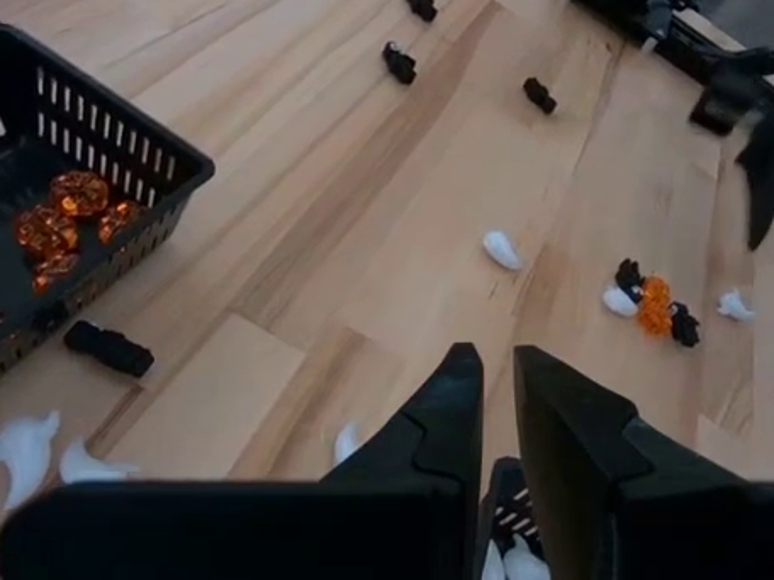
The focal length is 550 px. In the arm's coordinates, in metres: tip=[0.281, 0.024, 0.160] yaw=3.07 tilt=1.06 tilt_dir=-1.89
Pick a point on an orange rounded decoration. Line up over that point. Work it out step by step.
Orange rounded decoration: pixel (78, 187)
Going straight down, the gripper lands at: (322, 546)
Gap right in the image: about -0.140 m
Gap up in the image: about 0.138 m
Image right, in the arm's axes = (cos(yaw), sin(yaw)) = (cos(3.07), sin(3.07)) = (-0.997, 0.072)
Image up, in the arm's axes = (-sin(yaw), cos(yaw)) = (-0.072, -0.997)
Move = gap right * image right + gap up * image up = -0.140 * (-0.997, 0.072) + 0.138 * (-0.072, -0.997) = (0.130, -0.148) m
Target = tip + move = (0.281, 0.024) + (0.130, -0.148) = (0.411, -0.124) m
Length of the move = sqrt(0.130^2 + (-0.148)^2) = 0.197 m
Lined up to begin with (within 0.02 m)? 0.197 >= 0.02, so no
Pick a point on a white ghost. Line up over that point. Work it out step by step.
White ghost: pixel (19, 450)
Going straight down, the gripper lands at: (322, 546)
Gap right in the image: about -0.117 m
Gap up in the image: about 0.021 m
Image right, in the arm's axes = (cos(yaw), sin(yaw)) = (cos(3.07), sin(3.07)) = (-0.997, 0.072)
Image up, in the arm's axes = (-sin(yaw), cos(yaw)) = (-0.072, -0.997)
Move = gap right * image right + gap up * image up = -0.117 * (-0.997, 0.072) + 0.021 * (-0.072, -0.997) = (0.115, -0.029) m
Target = tip + move = (0.281, 0.024) + (0.115, -0.029) = (0.396, -0.005) m
Length of the move = sqrt(0.115^2 + (-0.029)^2) = 0.119 m
Lined up to begin with (within 0.02 m)? 0.119 >= 0.02, so no
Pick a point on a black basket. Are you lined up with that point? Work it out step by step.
Black basket: pixel (19, 121)
Going straight down, the gripper lands at: (322, 546)
Gap right in the image: about -0.175 m
Gap up in the image: about 0.164 m
Image right, in the arm's axes = (cos(yaw), sin(yaw)) = (cos(3.07), sin(3.07)) = (-0.997, 0.072)
Image up, in the arm's axes = (-sin(yaw), cos(yaw)) = (-0.072, -0.997)
Move = gap right * image right + gap up * image up = -0.175 * (-0.997, 0.072) + 0.164 * (-0.072, -0.997) = (0.163, -0.176) m
Target = tip + move = (0.281, 0.024) + (0.163, -0.176) = (0.444, -0.152) m
Length of the move = sqrt(0.163^2 + (-0.176)^2) = 0.240 m
Lined up (within 0.02 m)? 0.240 >= 0.02, so no
